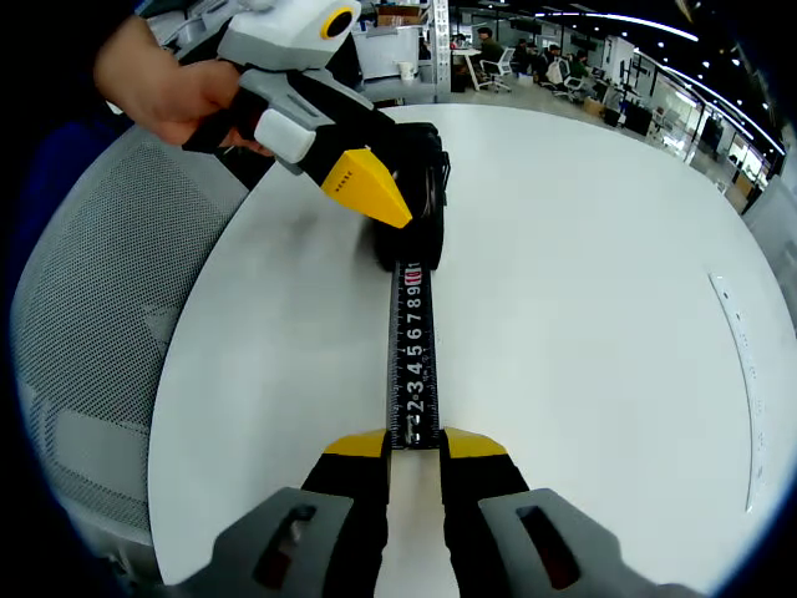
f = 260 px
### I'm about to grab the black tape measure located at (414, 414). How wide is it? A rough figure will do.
2 centimetres.

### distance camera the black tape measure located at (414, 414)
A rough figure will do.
11 centimetres.

